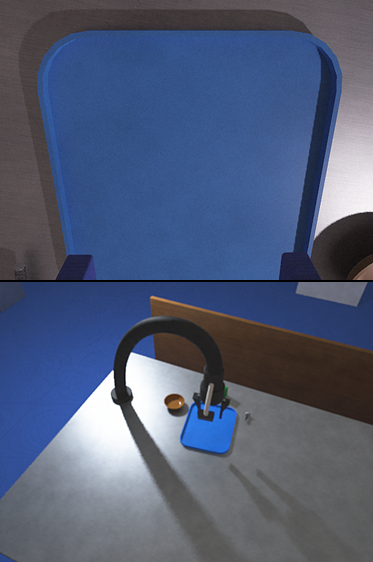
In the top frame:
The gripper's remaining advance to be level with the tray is 0.102 m.
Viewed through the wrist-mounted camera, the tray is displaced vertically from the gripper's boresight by 0.008 m up.
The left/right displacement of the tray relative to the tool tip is 0.002 m right.
